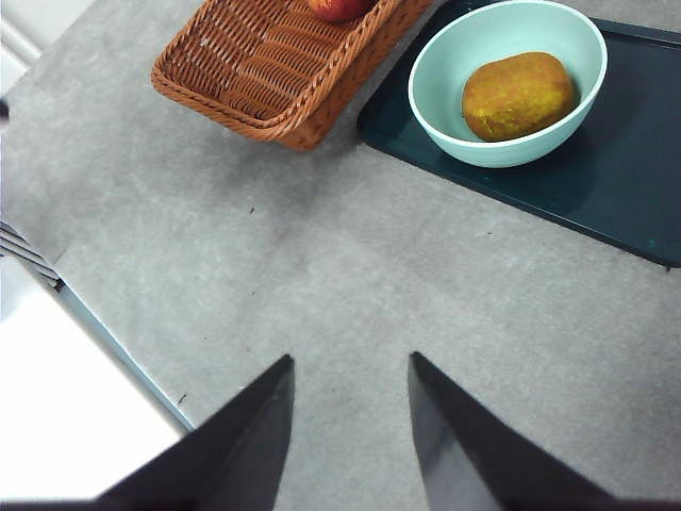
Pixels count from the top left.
With respect to the gripper, is the tray seen at [596, 181] located on the left or on the right? Return JSON.
=> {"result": "right"}
Should the TCP slide left or right to align with the yellow-brown fruit seen at [517, 95]? Return JSON.
=> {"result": "right"}
Find how much the basket seen at [266, 75] is above or below the end effector axis, per the wrist camera. Give it in cm. Return JSON. Use signs: + is down.
=> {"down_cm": -6.5}
